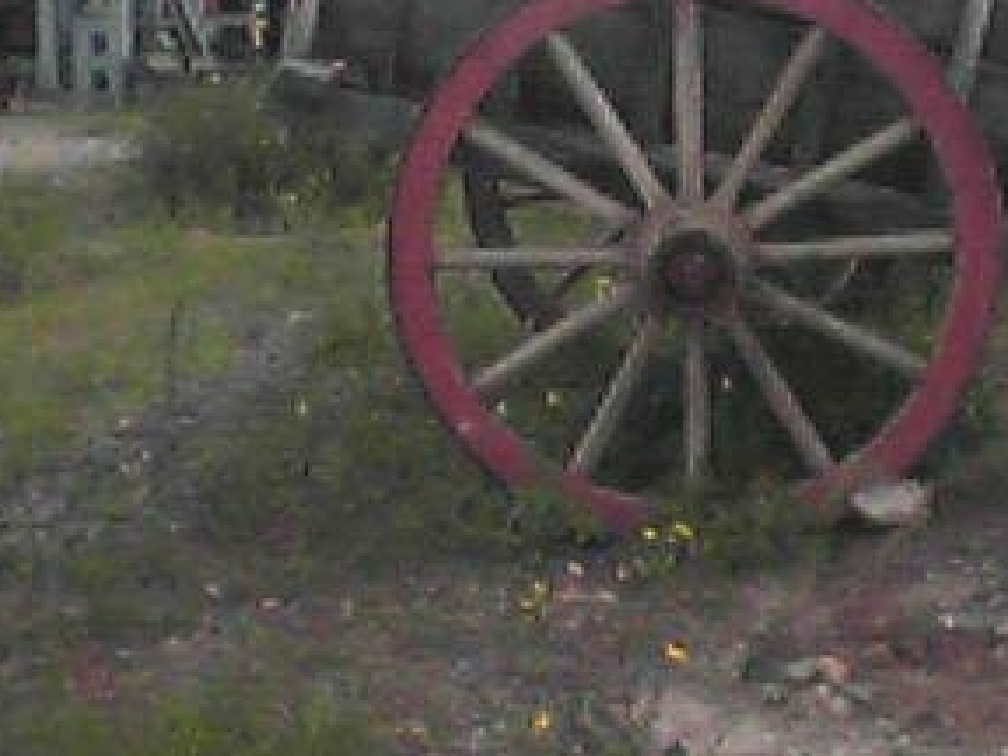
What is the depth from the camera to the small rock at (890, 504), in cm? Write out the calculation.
Edges: (849, 510), (933, 499)
Real span parallel to the image plane ≈ 22.3 cm
Span in the image = √((933 − 849)² + (510 − 499)²) = 85 px
Focal length ≈ 2190 px
Depth = focal length × real span / span in the image = 2190 × 22.3 / 85 = 574.6 cm
